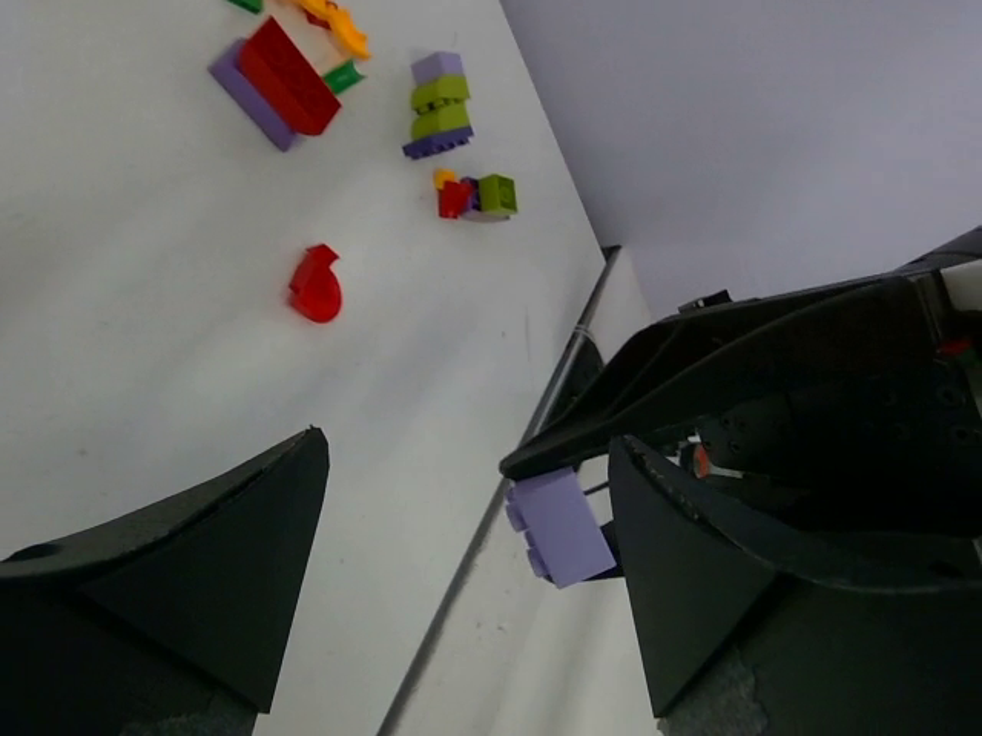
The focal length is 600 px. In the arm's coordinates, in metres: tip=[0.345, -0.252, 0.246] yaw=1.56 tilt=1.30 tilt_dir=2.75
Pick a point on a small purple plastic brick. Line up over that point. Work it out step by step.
Small purple plastic brick: pixel (568, 548)
Going straight down, the gripper lands at: (88, 467)
Error right in the picture ~ 0.046 m
Error up in the picture ~ -0.028 m
Picture right, in the arm's axes = (cos(yaw), sin(yaw)) = (cos(1.56), sin(1.56)) = (0.011, 1.000)
Picture up, in the arm's axes = (-sin(yaw), cos(yaw)) = (-1.000, 0.011)
Move = error right * picture right + error up * picture up = 0.046 * (0.011, 1.000) + (-0.028) * (-1.000, 0.011) = (0.029, 0.046) m
Goal = tip + move = (0.345, -0.252) + (0.029, 0.046) = (0.374, -0.206) m
Length of the move = sqrt(0.029**2 + 0.046**2) = 0.054 m
Lined up before moving (within 0.02 m)? 0.054 >= 0.02, so no
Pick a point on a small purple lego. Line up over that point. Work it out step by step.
Small purple lego: pixel (427, 146)
Going straight down, the gripper lands at: (88, 467)
Error right in the picture ~ 0.197 m
Error up in the picture ~ 0.267 m
Picture right, in the arm's axes = (cos(yaw), sin(yaw)) = (cos(1.56), sin(1.56)) = (0.011, 1.000)
Picture up, in the arm's axes = (-sin(yaw), cos(yaw)) = (-1.000, 0.011)
Move = error right * picture right + error up * picture up = 0.197 * (0.011, 1.000) + 0.267 * (-1.000, 0.011) = (-0.265, 0.200) m
Goal = tip + move = (0.345, -0.252) + (-0.265, 0.200) = (0.080, -0.052) m
Length of the move = sqrt((-0.265)**2 + 0.200**2) = 0.332 m
Lined up before moving (within 0.02 m)? 0.332 >= 0.02, so no
